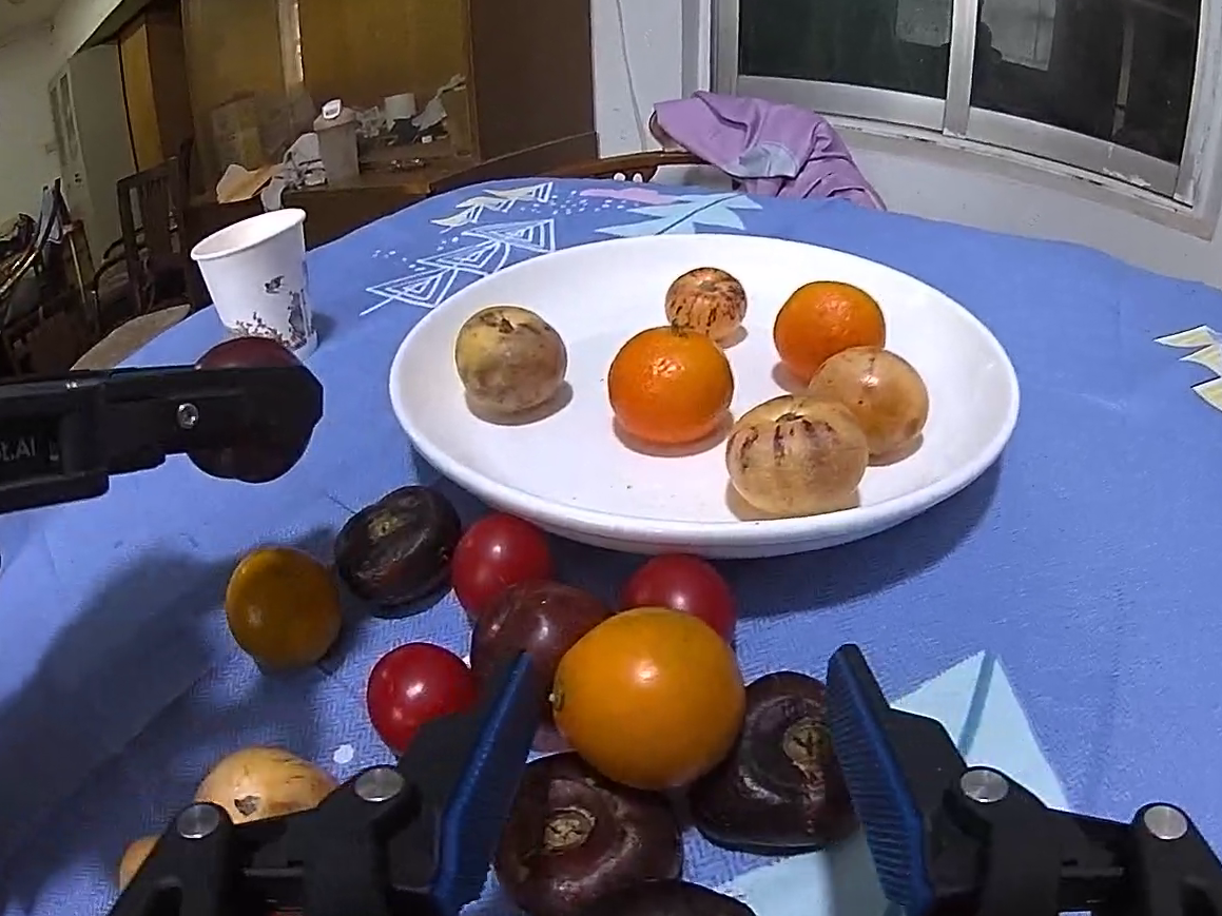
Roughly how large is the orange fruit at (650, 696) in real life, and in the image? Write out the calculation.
Actual span ≈ 3.6 cm
Opposite edges: (587, 633), (717, 763)
Apparent span = √((717 - 587)² + (763 - 633)²) = 184 px
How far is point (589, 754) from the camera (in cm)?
11.7
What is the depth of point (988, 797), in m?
0.069
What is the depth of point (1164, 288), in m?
0.419
